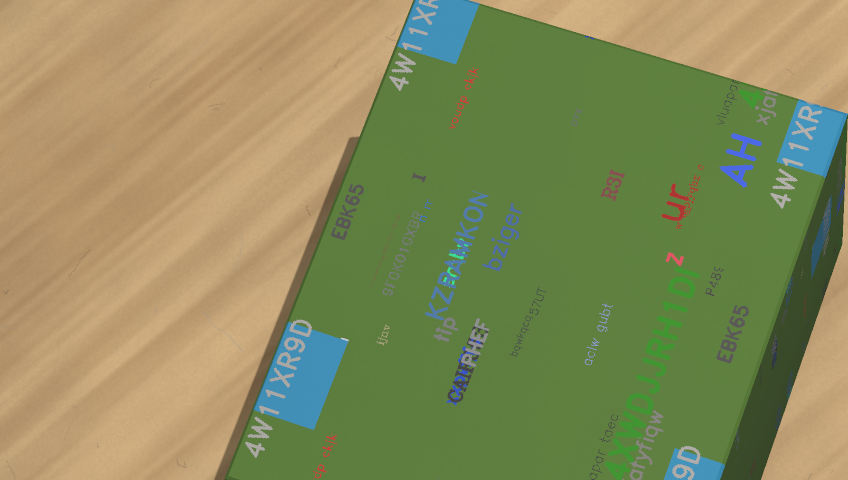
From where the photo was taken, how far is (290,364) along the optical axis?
746 millimetres

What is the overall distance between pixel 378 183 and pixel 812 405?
0.474 ft

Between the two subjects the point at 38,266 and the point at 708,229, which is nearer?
the point at 708,229

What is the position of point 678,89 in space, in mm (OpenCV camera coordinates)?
(61, -36, 757)

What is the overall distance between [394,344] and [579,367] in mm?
44

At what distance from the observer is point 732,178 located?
0.749 m

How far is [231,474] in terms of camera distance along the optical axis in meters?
0.739

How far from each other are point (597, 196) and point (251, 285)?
140mm

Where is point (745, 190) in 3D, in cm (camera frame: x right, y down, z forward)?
(7.6, -1.2, 74.7)

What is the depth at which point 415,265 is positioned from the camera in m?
0.750

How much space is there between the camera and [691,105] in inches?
29.75

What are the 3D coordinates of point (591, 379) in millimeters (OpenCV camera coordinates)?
(39, 32, 737)

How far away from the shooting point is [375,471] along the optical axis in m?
0.735

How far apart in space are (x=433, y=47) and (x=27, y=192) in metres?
0.157

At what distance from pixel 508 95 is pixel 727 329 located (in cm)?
7.9

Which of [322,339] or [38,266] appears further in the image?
[38,266]

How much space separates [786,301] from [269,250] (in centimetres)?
17.0

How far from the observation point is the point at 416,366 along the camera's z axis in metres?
0.742

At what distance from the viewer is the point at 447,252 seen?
75.1cm

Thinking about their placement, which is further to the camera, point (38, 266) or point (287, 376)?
point (38, 266)

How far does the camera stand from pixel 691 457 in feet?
2.388
